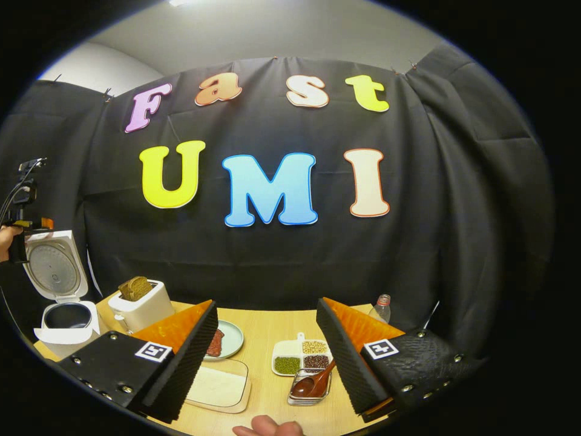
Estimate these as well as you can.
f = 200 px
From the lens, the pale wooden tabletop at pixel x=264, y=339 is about 47 cm away.
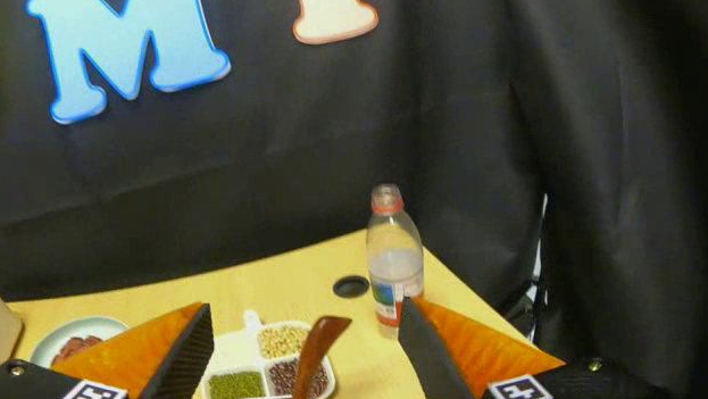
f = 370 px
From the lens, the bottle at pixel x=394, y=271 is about 35 cm away.
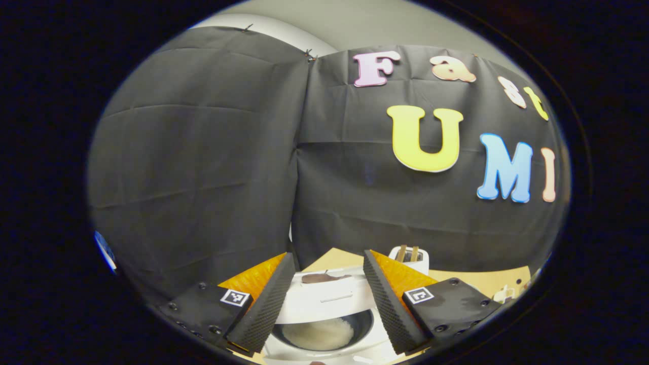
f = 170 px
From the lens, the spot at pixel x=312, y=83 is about 92 cm away.
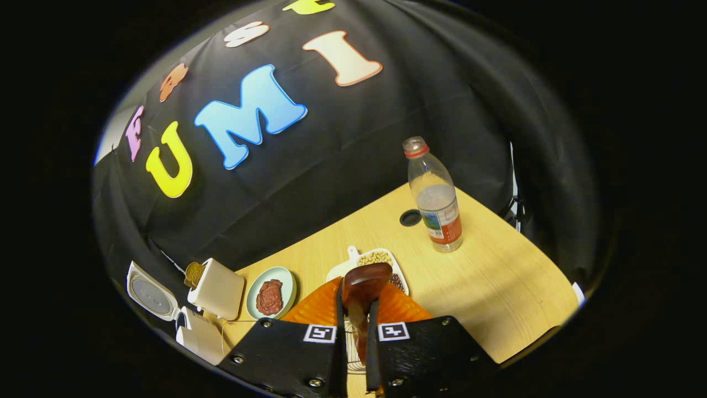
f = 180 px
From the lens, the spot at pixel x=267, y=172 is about 53 cm away.
